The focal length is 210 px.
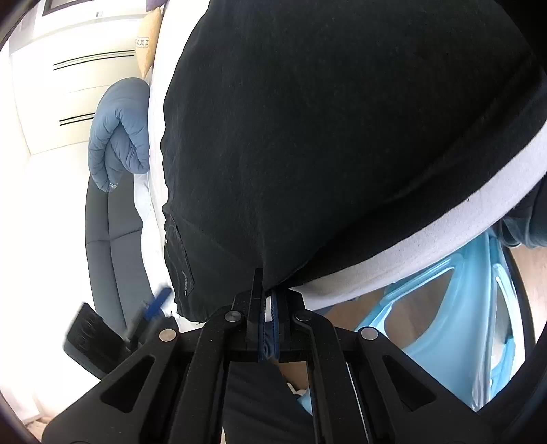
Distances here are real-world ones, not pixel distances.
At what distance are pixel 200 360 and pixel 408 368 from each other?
0.06m

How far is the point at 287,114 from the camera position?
0.08m

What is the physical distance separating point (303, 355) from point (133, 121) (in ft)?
3.71

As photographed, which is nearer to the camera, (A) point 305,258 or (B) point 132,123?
(A) point 305,258

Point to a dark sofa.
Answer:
(109, 239)

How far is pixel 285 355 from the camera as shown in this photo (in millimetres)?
61

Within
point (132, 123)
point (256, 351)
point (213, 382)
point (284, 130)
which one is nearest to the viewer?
point (213, 382)

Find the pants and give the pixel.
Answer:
(342, 137)

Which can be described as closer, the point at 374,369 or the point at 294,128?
the point at 374,369

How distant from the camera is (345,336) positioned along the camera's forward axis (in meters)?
0.07

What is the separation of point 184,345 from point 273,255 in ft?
0.20

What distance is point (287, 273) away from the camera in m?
0.10

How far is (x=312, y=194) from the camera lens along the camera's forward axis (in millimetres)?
84

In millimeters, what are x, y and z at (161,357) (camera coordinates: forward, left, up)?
(49, 34, -44)

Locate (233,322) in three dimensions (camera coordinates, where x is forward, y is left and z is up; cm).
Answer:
(7.1, 1.4, -3.9)

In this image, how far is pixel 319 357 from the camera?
0.05 m

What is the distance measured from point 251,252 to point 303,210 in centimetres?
5.1

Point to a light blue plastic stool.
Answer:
(441,301)

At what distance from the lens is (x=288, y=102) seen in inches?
3.25

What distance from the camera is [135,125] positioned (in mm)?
802

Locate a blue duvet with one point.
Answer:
[119, 133]
